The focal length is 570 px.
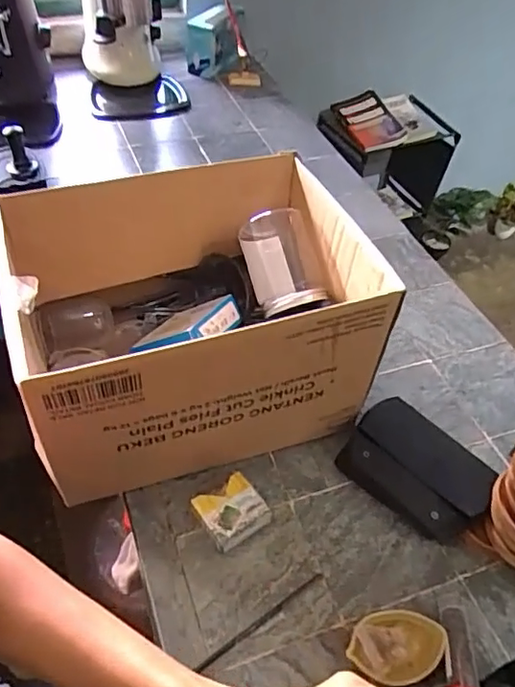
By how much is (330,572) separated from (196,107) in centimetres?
127.9

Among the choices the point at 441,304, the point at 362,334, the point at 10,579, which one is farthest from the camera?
the point at 441,304

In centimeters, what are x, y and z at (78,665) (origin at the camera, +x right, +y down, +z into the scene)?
(-12.7, 22.9, 39.3)

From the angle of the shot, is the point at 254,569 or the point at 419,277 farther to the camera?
the point at 419,277

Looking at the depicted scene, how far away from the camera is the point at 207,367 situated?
1.830 ft

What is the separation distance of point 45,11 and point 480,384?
4.883 ft

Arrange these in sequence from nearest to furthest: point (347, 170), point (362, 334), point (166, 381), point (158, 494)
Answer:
point (166, 381) < point (362, 334) < point (158, 494) < point (347, 170)

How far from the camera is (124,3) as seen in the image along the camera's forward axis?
4.326 ft

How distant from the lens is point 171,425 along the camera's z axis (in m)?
0.614

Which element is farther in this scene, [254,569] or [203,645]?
[254,569]

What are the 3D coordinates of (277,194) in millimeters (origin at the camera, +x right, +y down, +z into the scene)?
(29, -220, 841)

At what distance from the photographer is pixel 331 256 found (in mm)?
741

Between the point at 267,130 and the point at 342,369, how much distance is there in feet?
3.014

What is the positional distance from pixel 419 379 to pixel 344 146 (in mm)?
1292

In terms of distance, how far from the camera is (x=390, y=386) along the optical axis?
835 mm

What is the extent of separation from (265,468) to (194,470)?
0.318ft

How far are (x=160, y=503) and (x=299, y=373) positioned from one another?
0.788 ft

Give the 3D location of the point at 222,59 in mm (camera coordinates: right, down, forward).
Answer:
(-103, -817, 1638)

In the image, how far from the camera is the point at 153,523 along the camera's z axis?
674 mm

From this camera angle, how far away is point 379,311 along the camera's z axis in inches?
23.98

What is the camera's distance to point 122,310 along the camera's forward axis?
0.861m

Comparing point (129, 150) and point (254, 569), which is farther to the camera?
point (129, 150)

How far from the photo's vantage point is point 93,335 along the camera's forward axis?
0.772 meters
